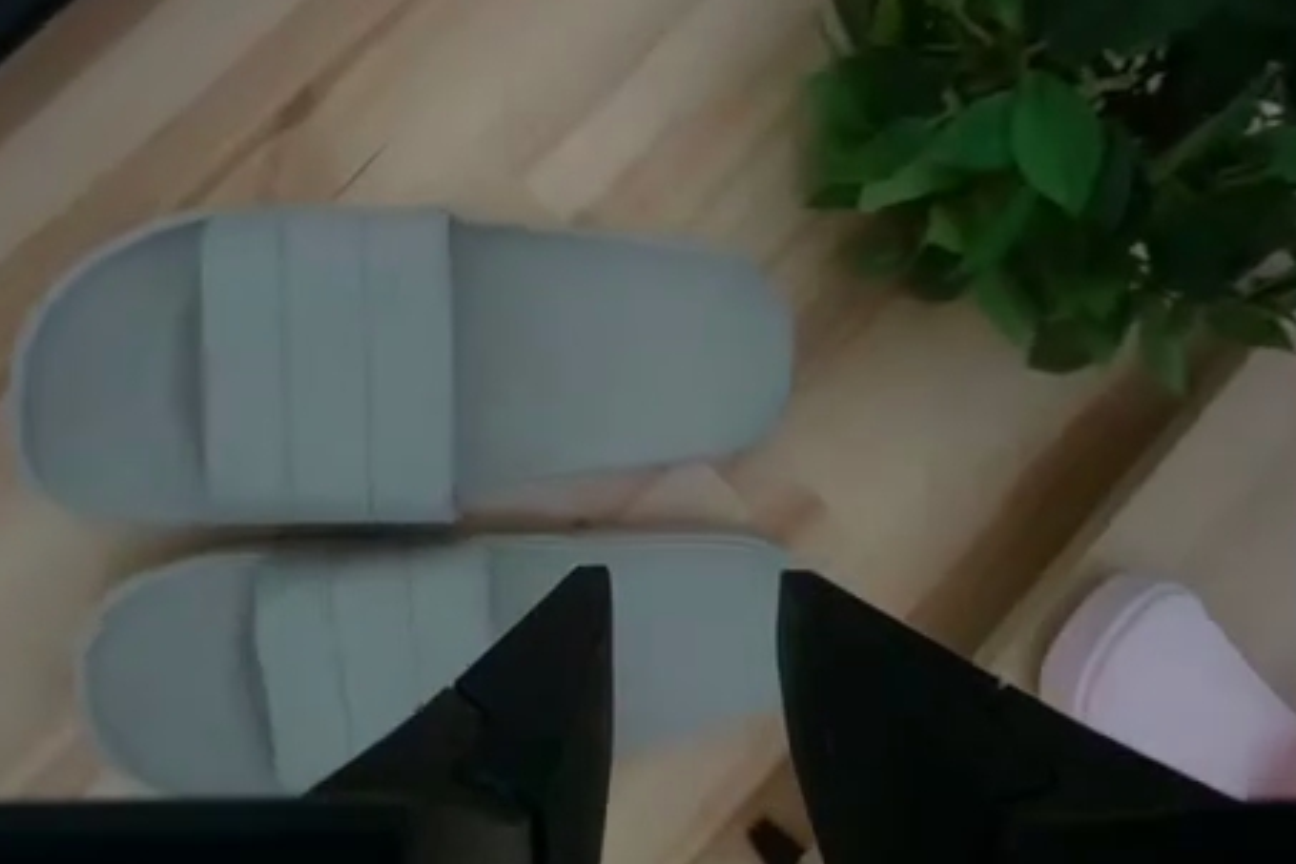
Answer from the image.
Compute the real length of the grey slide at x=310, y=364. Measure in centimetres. Looks like 25.0 cm.
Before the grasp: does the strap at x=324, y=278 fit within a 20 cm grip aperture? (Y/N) Y.
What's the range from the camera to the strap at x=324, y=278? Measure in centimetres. Its depth is about 26.2 cm.
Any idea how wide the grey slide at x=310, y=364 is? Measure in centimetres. Best guess: 9.1 cm.
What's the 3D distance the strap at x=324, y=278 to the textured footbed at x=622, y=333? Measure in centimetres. I get 10.5 cm.
